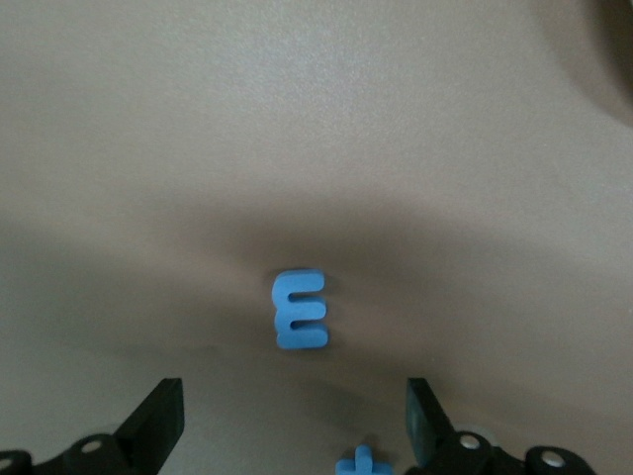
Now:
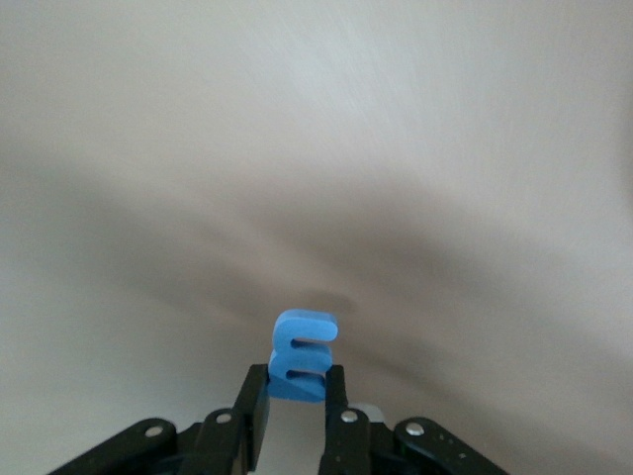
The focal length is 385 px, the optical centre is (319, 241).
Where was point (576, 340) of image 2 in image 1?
[507, 217]
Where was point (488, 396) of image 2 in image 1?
[425, 300]
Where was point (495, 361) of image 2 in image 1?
[425, 257]
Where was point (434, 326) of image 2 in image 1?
[350, 225]
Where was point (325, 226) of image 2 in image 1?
[206, 124]
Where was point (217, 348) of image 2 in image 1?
[109, 296]
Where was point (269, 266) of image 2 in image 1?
[151, 184]
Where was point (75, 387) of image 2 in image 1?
out of view
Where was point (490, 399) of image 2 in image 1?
[427, 303]
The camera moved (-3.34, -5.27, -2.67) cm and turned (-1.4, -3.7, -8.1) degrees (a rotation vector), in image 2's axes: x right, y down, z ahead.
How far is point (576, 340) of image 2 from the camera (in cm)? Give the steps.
Same point in image 1: (507, 217)
Lens distortion: small
With the camera's turn undone = (507, 217) rotated by (1.4, 3.7, 8.1) degrees = (541, 236)
Disparity in y = 236 − 340 = -104 px
Pixels from centre = 236 − 241 = -5 px
Depth = (focal length × move down − pixels from centre × move ahead) ÷ disparity = (385 × (-5.27) − (-5) × (-2.67)) ÷ (-104) = (-2028.95 − 13.35) ÷ (-104) = -2042.3 ÷ (-104) = 19.6 cm
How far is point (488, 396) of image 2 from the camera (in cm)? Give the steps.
Same point in image 1: (425, 300)
Lens distortion: small
With the camera's turn undone = (425, 300) rotated by (1.4, 3.7, 8.1) degrees = (443, 308)
Disparity in y = 308 − 396 = -88 px
Pixels from centre = 308 − 241 = 67 px
Depth = (focal length × move down − pixels from centre × move ahead) ÷ disparity = (385 × (-5.27) − 67 × (-2.67)) ÷ (-88) = (-2028.95 − (-178.89)) ÷ (-88) = -1850.06 ÷ (-88) = 21.0 cm
